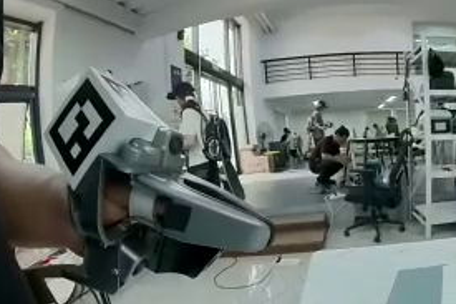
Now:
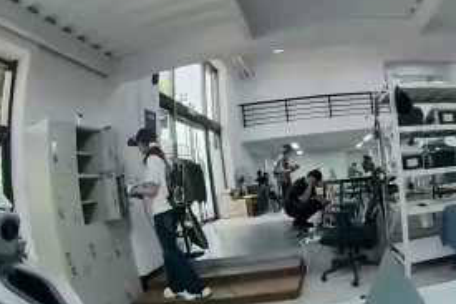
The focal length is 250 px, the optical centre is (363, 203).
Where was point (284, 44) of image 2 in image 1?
[313, 0]
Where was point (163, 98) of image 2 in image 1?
[188, 54]
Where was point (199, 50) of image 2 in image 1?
[228, 7]
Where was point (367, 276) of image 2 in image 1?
[388, 234]
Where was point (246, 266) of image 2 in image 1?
[269, 219]
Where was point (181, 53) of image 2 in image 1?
[209, 10]
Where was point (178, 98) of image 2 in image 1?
[201, 54]
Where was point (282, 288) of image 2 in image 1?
[307, 240]
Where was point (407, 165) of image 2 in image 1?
[435, 128]
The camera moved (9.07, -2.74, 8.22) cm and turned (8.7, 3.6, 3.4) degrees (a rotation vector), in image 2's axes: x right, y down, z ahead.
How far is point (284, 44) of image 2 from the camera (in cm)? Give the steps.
Same point in image 1: (313, 0)
Lens distortion: too large to triangulate
Depth ≈ 243.6 cm
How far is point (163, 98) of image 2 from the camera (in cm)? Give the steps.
Same point in image 1: (188, 54)
Lens distortion: too large to triangulate
Depth ≈ 375.6 cm
